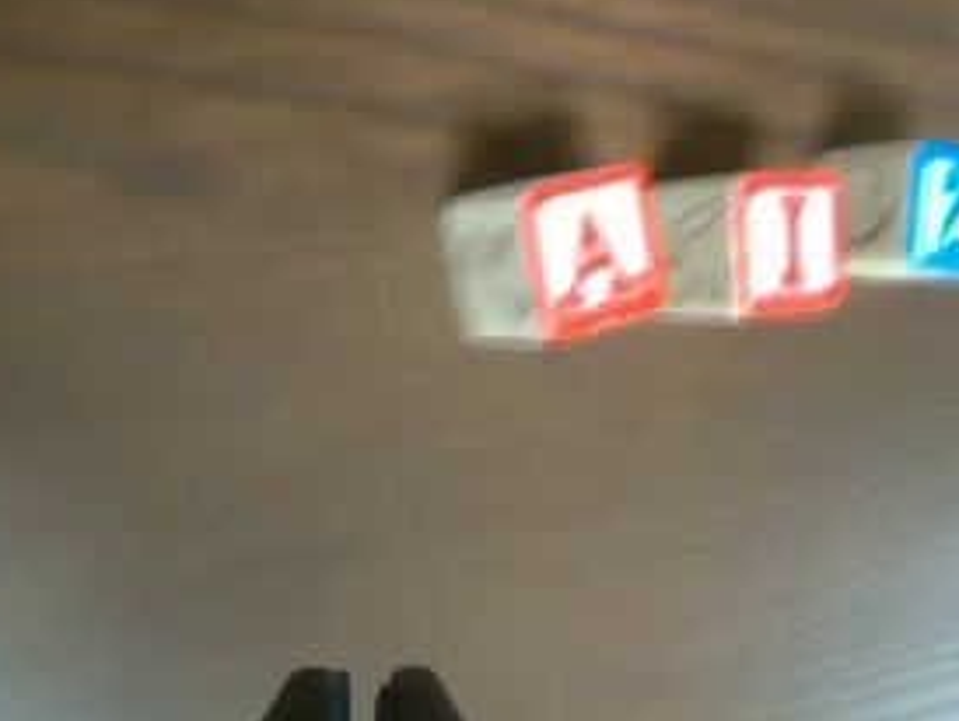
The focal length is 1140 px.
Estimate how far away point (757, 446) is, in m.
0.280
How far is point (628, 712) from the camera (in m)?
0.266
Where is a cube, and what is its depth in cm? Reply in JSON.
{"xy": [925, 187], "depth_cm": 25.8}
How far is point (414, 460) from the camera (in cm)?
23.9
